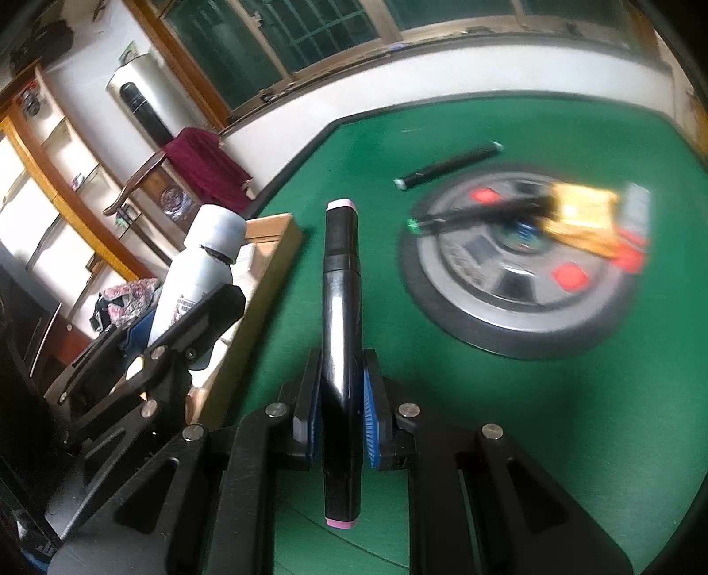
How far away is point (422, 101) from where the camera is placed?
0.462 metres

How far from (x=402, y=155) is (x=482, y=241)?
8.23 inches

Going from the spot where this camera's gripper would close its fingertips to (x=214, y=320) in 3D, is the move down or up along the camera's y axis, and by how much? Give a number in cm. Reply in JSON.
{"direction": "up", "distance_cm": 2.3}

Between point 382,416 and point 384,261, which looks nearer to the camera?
point 382,416

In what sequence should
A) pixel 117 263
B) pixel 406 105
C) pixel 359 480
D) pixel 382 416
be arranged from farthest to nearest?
pixel 117 263 > pixel 406 105 > pixel 359 480 > pixel 382 416

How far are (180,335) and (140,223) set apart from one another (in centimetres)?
178.1

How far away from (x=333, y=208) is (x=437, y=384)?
11.7 cm

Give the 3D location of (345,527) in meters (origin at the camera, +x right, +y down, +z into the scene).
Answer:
(0.002, 0.097, 0.083)

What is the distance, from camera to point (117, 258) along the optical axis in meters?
1.224

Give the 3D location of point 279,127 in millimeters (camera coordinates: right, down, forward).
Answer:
(-341, -929, 1317)

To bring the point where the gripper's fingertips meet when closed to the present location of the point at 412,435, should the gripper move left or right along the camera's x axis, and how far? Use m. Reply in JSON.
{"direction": "right", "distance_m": 0.019}

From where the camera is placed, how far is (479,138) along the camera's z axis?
0.295 metres

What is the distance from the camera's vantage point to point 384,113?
0.499 metres

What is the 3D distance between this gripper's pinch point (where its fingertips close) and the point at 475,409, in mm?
81

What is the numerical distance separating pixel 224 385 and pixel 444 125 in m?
0.461

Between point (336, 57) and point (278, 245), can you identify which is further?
point (336, 57)

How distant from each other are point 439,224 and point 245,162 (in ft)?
5.808

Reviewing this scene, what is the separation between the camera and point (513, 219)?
0.195 meters

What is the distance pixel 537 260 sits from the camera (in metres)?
0.165

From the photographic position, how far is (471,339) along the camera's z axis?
0.159 m

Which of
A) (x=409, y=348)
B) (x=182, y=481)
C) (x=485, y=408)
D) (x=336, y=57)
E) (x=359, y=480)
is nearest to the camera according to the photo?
(x=182, y=481)

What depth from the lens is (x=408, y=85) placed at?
88.5 cm

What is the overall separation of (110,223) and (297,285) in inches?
67.04

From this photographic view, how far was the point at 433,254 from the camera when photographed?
0.214 meters

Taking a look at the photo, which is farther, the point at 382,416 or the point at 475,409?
the point at 475,409

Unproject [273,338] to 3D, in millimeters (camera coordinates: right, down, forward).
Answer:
(-59, 40, 238)

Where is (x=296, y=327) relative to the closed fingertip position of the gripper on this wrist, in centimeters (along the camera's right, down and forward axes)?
(-3.9, -0.7, 10.5)
